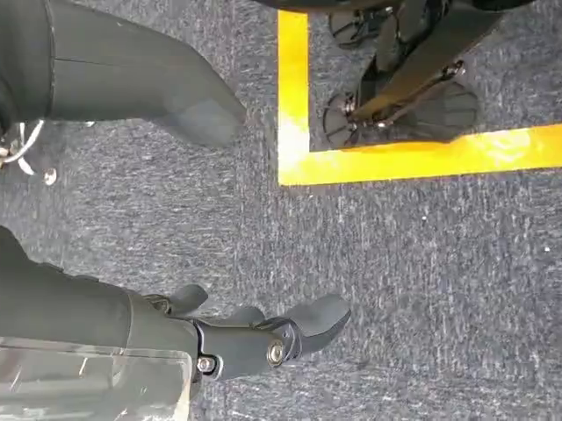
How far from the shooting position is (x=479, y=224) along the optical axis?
22.74 inches

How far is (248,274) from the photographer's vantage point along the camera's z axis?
0.721 metres

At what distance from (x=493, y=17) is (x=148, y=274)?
74.6 centimetres

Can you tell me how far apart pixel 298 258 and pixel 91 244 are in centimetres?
53.8

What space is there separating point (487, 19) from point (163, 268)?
702 mm

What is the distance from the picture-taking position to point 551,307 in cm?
54.1

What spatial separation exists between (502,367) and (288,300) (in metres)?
0.330

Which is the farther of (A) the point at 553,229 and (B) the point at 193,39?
(B) the point at 193,39

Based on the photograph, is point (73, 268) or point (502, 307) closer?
point (502, 307)

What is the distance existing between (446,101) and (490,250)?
0.749 feet

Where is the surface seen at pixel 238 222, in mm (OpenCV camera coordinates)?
(-84, 23, 736)

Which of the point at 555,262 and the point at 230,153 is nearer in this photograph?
the point at 555,262

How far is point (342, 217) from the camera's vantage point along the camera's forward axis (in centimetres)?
65.7

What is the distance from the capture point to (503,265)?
1.850 ft

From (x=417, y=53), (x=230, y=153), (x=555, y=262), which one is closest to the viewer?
(x=417, y=53)

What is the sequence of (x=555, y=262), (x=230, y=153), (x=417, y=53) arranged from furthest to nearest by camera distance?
1. (x=230, y=153)
2. (x=555, y=262)
3. (x=417, y=53)

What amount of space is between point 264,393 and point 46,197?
0.766 meters

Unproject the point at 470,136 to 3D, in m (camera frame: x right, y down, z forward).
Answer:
(0.278, -0.110, 0.588)

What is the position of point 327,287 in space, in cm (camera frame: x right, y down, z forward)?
(7.8, 13.2, 65.9)

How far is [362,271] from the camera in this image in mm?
639

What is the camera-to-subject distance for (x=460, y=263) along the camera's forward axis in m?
0.584

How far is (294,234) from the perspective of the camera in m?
0.688

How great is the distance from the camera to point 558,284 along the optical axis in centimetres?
53.9
